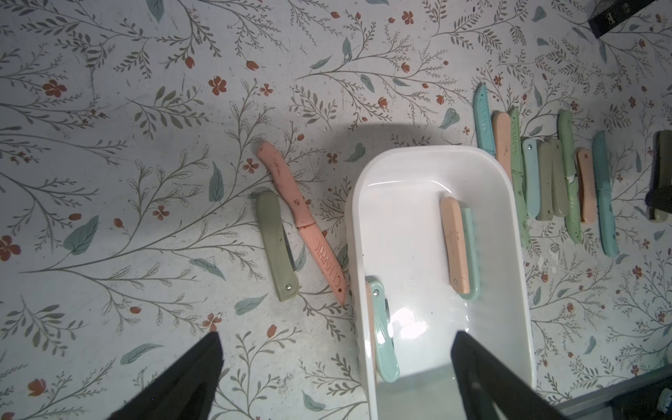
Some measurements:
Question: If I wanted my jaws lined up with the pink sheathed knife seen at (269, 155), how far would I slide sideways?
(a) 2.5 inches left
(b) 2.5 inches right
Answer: a

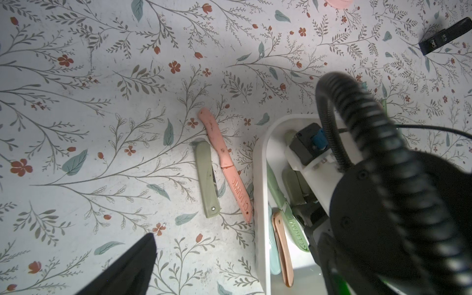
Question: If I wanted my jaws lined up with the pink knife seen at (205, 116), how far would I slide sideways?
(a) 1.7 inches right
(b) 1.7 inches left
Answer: b

